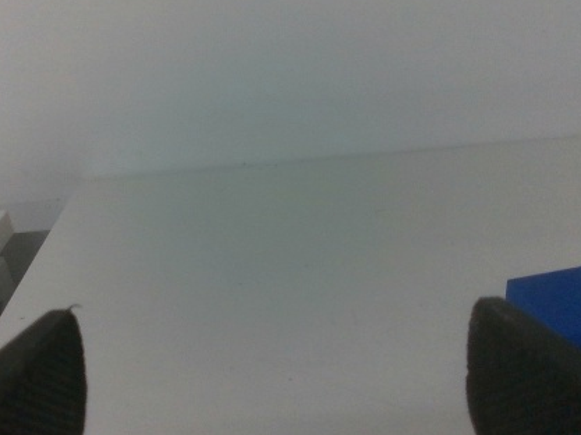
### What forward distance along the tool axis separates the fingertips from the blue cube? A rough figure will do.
Approx. 19cm.

